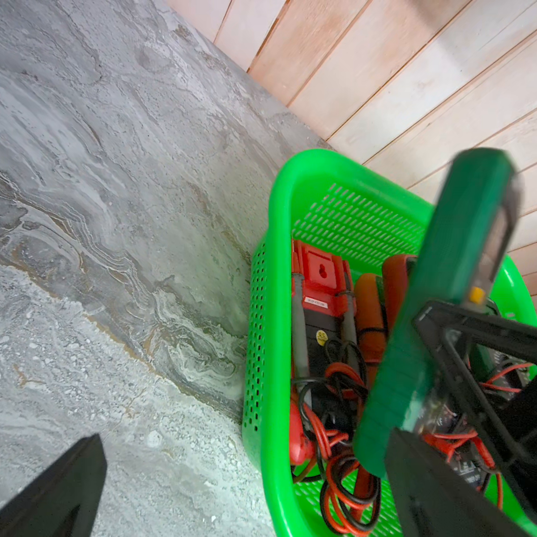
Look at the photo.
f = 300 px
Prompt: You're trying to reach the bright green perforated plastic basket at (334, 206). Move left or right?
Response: Right

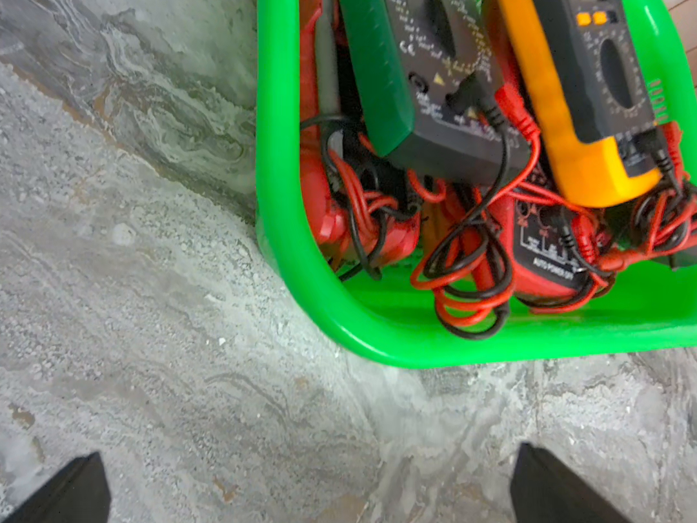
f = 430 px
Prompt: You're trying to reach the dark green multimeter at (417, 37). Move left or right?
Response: Right

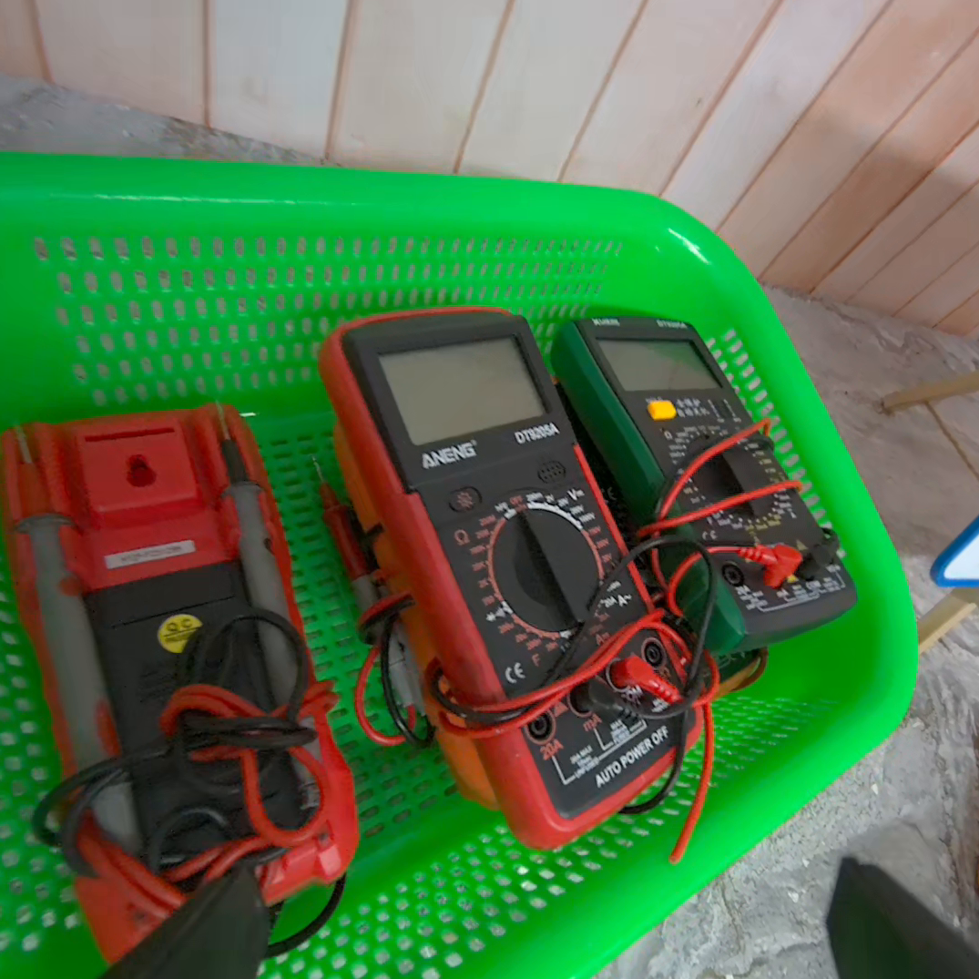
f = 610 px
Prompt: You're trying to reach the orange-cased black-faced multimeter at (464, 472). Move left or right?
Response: Left

